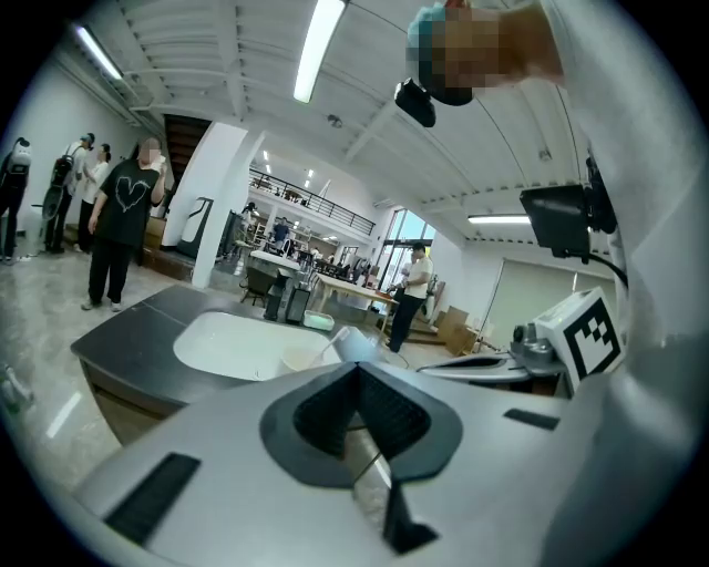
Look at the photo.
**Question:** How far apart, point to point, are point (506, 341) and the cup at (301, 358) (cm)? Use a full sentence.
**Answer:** The 3D distance between point (506, 341) and the cup at (301, 358) comes to 391.6 centimeters.

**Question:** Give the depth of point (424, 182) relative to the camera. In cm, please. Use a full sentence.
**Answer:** The distance from the camera to point (424, 182) is 223.2 centimeters.

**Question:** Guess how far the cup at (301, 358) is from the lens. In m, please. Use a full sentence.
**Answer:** The distance from the camera to the cup at (301, 358) is 0.259 meters.

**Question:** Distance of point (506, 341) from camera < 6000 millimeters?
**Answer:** Yes

